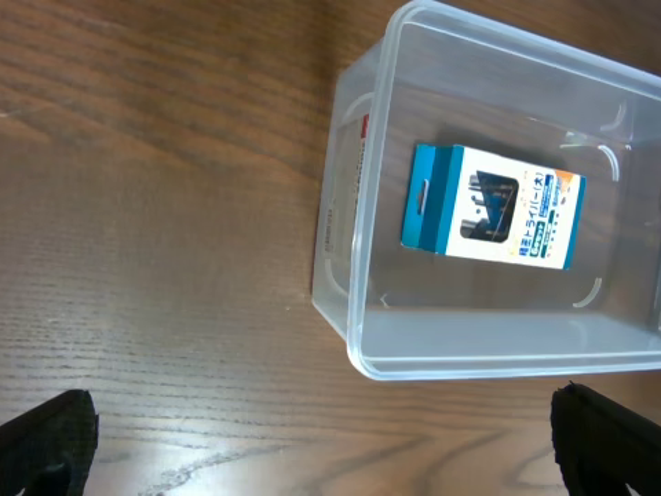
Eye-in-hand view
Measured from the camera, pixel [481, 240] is 0.317 meters away.
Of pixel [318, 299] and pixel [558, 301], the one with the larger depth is pixel [558, 301].
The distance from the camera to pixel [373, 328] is 0.300 meters.
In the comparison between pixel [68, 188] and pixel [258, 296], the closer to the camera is pixel [68, 188].
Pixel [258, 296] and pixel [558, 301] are 0.270 meters apart.
